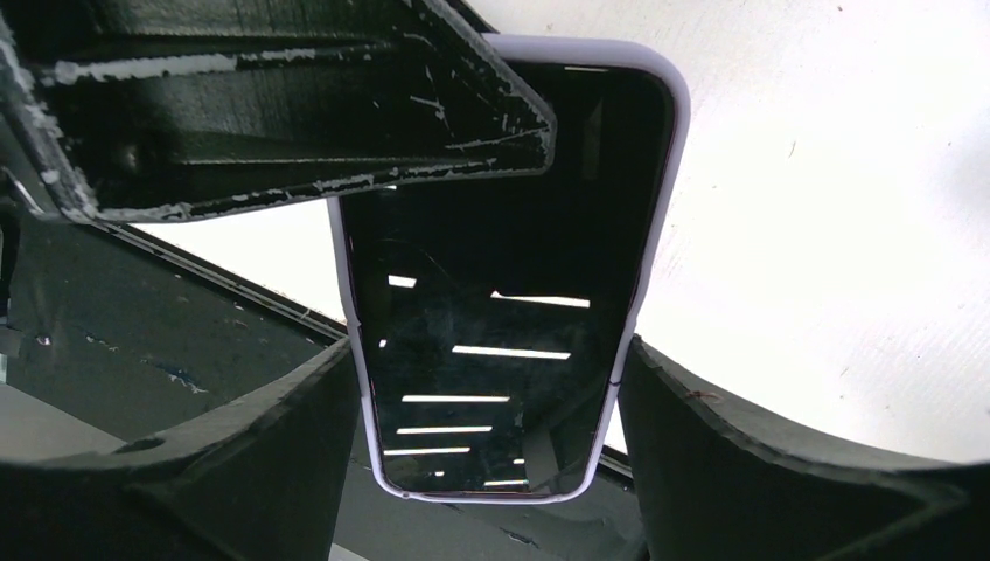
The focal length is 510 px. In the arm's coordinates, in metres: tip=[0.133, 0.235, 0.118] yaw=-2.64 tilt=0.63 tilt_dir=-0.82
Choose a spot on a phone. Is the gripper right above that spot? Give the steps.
Phone: at (493, 268)
Spot straight below the gripper: (491, 345)
Error right in the image ~ 0.003 m
Error up in the image ~ 0.027 m
Image right, in the arm's axes = (cos(yaw), sin(yaw)) = (cos(-2.64), sin(-2.64)) = (-0.877, -0.481)
Image up, in the arm's axes = (-sin(yaw), cos(yaw)) = (0.481, -0.877)
Move = error right * image right + error up * image up = 0.003 * (-0.877, -0.481) + 0.027 * (0.481, -0.877) = (0.010, -0.025) m
Goal = tip + move = (0.133, 0.235) + (0.010, -0.025) = (0.143, 0.210) m
Length of the move = sqrt(0.010**2 + (-0.025)**2) = 0.027 m
Lined up (within 0.02 m)? 0.027 >= 0.02, so no
